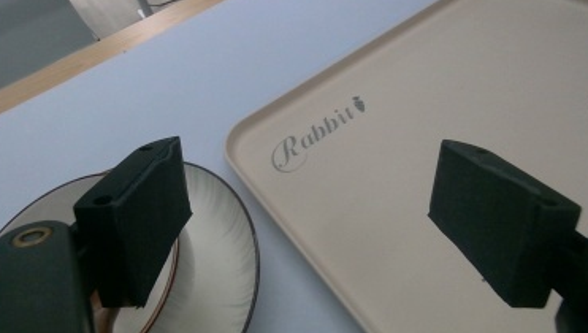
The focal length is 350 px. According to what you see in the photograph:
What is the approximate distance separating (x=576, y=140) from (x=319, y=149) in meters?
0.189

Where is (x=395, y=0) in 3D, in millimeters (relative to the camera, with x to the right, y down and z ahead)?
(117, -191, 399)

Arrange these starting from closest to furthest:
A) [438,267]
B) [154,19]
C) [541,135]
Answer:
[438,267] < [541,135] < [154,19]

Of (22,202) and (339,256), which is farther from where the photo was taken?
(22,202)

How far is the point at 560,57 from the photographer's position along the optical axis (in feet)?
1.005

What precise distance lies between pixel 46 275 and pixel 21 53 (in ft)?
6.172

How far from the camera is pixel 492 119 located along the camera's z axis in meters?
0.276

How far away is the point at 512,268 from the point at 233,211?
17.7cm

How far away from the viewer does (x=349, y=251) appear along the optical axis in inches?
9.01

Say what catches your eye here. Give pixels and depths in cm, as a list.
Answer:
- plate (216, 256): 23.2 cm
- tray (393, 184): 25.4 cm

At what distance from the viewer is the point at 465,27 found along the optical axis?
1.143 feet

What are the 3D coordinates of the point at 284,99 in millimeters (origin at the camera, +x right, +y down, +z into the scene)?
(-9, -61, 313)

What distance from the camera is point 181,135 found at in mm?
320

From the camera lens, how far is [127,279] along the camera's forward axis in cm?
7.5

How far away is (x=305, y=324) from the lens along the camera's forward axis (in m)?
0.207

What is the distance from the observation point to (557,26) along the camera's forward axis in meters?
0.332

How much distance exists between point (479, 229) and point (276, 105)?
0.243m
